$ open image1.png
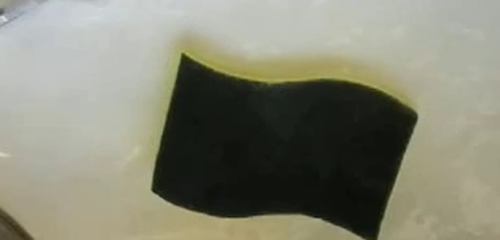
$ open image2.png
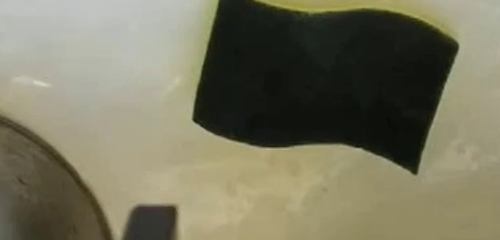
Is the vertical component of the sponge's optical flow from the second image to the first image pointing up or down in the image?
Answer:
Down.
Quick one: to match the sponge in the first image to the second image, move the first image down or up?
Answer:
Up.
